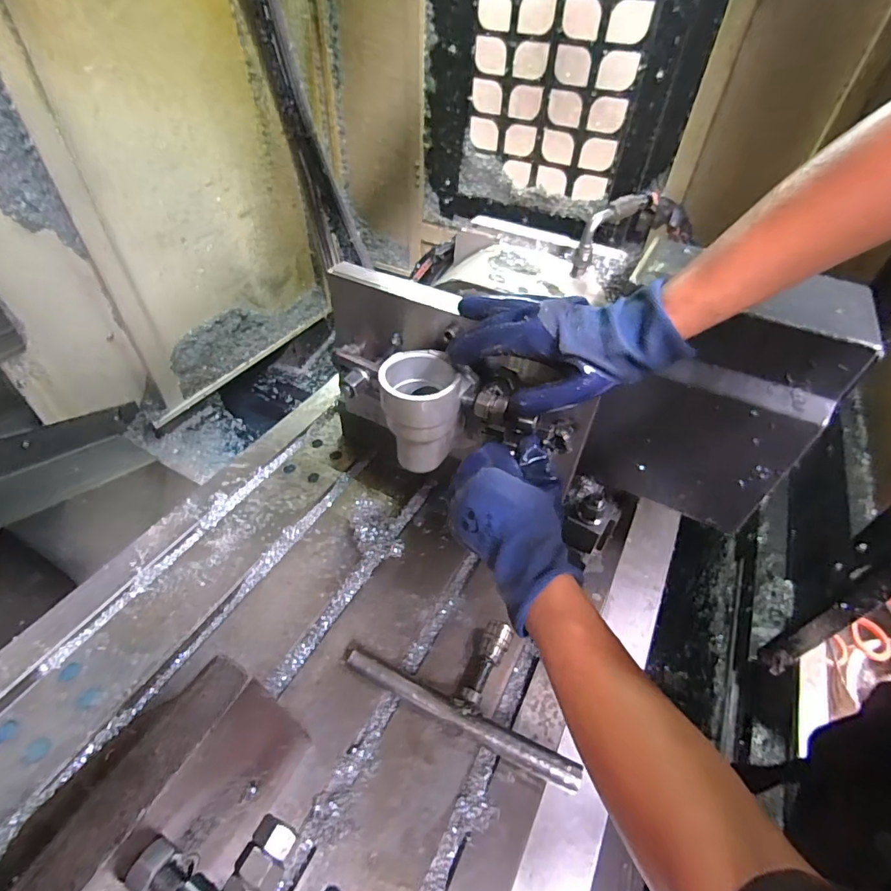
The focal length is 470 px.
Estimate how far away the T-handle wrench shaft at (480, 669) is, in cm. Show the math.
Edge pixels: (501, 622), (460, 703)
Actual span ≈ 9.6 cm
Span in pixels = √((501 − 460)² + (703 − 622)²) = 91 px
Distance = focal length × actual span ÷ span in pixels = 470 × 9.6 ÷ 91 = 49.6 cm
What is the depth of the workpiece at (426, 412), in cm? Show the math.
Edge pixels: (420, 350), (420, 474)
Actual span ≈ 12.1 cm
Span in pixels = 474 − 350 = 124 px
Distance = focal length × actual span ÷ span in pixels = 470 × 12.1 ÷ 124 = 45.9 cm
